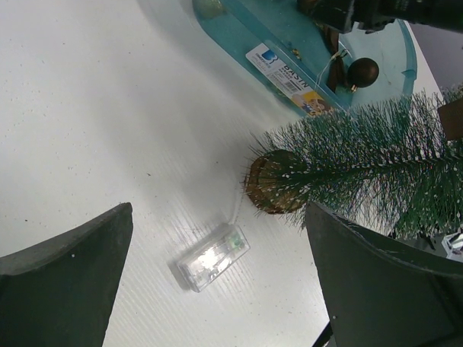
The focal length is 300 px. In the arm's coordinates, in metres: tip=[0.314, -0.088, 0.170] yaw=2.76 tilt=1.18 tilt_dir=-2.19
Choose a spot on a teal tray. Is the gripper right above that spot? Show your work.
Teal tray: pixel (242, 18)
Where the gripper would land: (139, 226)
Gap right in the picture ≈ 0.071 m
Gap up in the picture ≈ 0.202 m
Picture right, in the arm's axes = (cos(yaw), sin(yaw)) = (cos(2.76), sin(2.76)) = (-0.928, 0.372)
Picture up, in the arm's axes = (-sin(yaw), cos(yaw)) = (-0.372, -0.928)
Move = gap right · picture right + gap up · picture up = 0.071 · (-0.928, 0.372) + 0.202 · (-0.372, -0.928) = (-0.141, -0.161) m
New position = tip + move = (0.314, -0.088) + (-0.141, -0.161) = (0.173, -0.249) m
Distance to move = √((-0.141)² + (-0.161)²) = 0.214 m
Lined up (within 0.02 m)? 0.214 ≥ 0.02, so no
